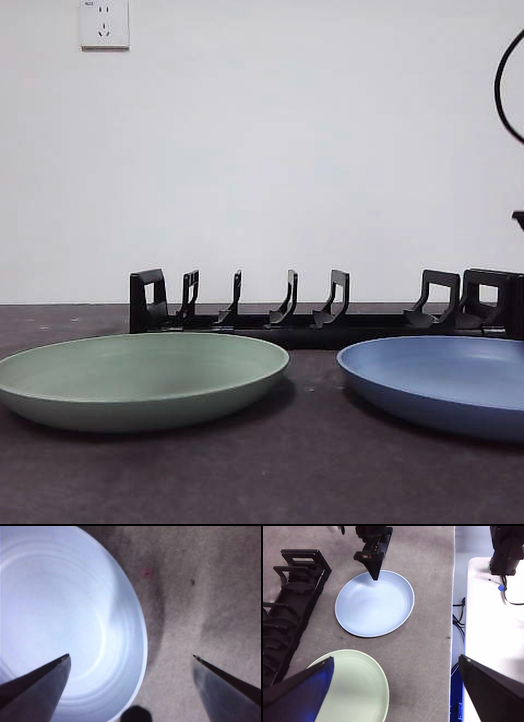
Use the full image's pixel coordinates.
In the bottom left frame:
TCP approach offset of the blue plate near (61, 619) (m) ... 0.06
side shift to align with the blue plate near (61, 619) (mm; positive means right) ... -73
